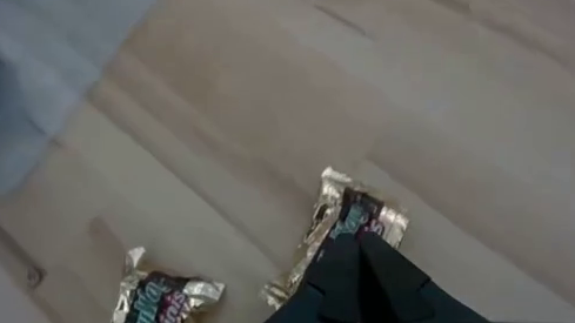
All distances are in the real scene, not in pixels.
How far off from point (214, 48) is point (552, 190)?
5.24 inches

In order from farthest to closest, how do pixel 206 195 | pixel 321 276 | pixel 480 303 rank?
pixel 206 195 → pixel 480 303 → pixel 321 276

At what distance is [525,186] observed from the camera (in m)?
0.12

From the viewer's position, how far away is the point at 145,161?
0.15m

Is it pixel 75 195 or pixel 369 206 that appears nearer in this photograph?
pixel 369 206

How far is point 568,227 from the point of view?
0.375 feet

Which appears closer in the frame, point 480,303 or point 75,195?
point 480,303

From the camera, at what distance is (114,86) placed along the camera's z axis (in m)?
0.16

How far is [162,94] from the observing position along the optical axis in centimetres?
15.7

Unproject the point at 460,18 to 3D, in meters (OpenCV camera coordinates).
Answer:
(0.064, -0.053, 0.140)

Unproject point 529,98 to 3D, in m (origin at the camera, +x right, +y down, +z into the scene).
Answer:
(0.083, -0.022, 0.127)

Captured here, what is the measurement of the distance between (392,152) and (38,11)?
169mm

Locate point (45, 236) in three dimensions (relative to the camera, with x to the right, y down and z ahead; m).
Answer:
(-0.094, 0.029, 0.152)

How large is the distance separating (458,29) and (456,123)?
0.119 ft

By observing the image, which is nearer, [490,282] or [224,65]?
[490,282]

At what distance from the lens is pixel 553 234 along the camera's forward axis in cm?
11.5

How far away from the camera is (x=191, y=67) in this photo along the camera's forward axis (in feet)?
0.52

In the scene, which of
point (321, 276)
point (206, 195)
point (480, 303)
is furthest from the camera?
point (206, 195)

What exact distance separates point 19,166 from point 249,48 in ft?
0.35

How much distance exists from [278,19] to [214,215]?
8.1 centimetres

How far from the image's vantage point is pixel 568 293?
0.11 metres

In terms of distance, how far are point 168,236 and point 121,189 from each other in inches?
1.09

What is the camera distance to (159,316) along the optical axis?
0.12 metres
